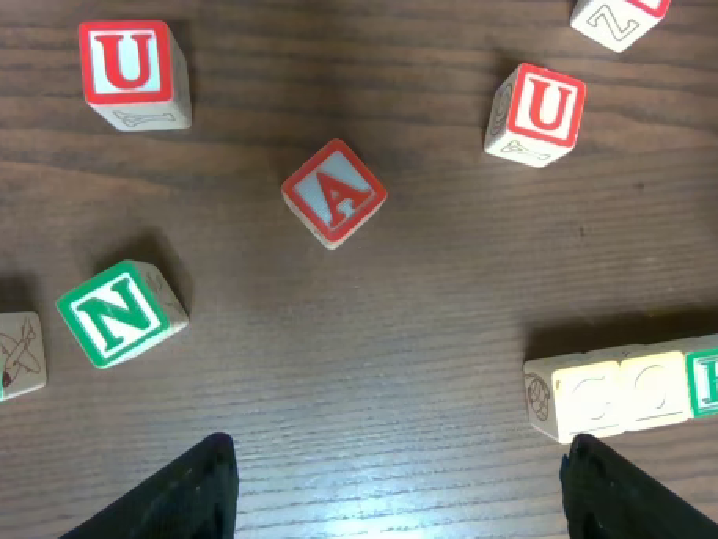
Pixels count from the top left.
Question: how far should the hand go to the side and up or down to be in front of the red-faced cube at (135,87)
In inches, please.
Answer: left 3.6 in, up 2.2 in

Question: What's the lateral misalignment of the turtle drawing at (538,392) relative to the jaws? In inches, please.
Answer: right 2.5 in

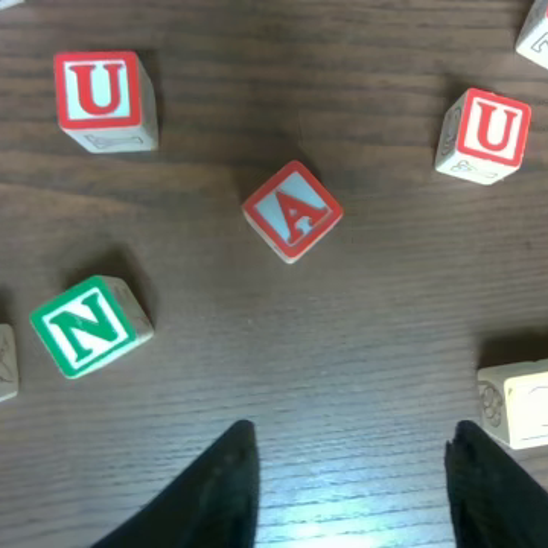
Question: how far should the hand go to the side and up or down to be in front of the red-faced cube at (293,212)
In inches, please.
Answer: left 0.8 in, up 0.3 in

Question: What's the lateral misalignment of the green-lettered cube at (93,324) relative to the jaws? In inches, please.
Answer: left 3.7 in

